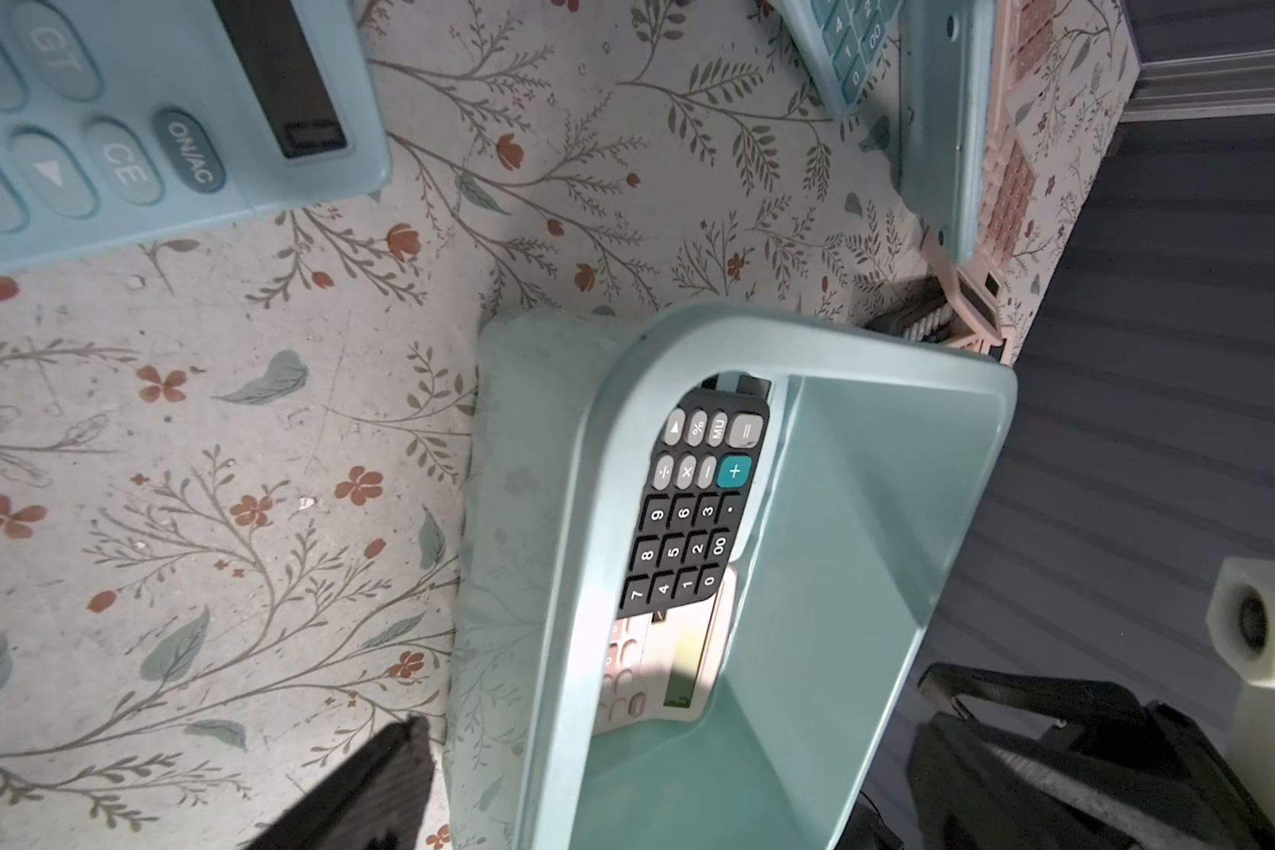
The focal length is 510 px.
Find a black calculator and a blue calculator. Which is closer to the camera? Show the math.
Black calculator: at (707, 445), depth: about 25.4 cm
Blue calculator: at (128, 122), depth: about 12.7 cm
Compare the depths: 12.7 < 25.4
Answer: blue calculator
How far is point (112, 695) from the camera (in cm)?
18.6
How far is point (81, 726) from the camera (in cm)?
18.4
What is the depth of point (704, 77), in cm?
23.8
